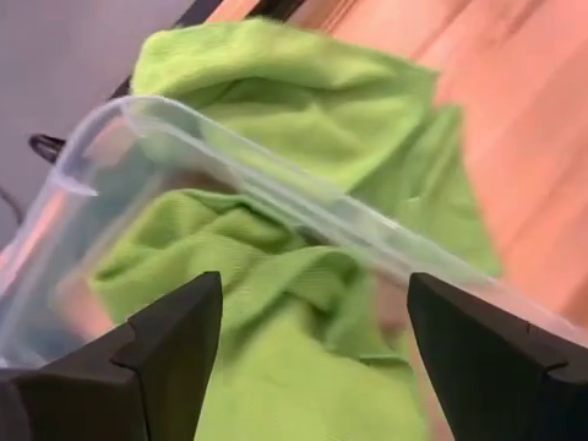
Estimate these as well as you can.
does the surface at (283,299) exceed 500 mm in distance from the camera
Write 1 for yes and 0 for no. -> 0
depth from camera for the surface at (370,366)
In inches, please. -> Roughly 8 in
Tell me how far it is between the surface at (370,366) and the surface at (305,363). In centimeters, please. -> Roughly 4 cm
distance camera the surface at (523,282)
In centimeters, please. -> Roughly 33 cm
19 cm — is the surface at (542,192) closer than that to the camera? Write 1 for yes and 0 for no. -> 0
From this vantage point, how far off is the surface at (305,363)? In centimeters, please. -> Roughly 20 cm
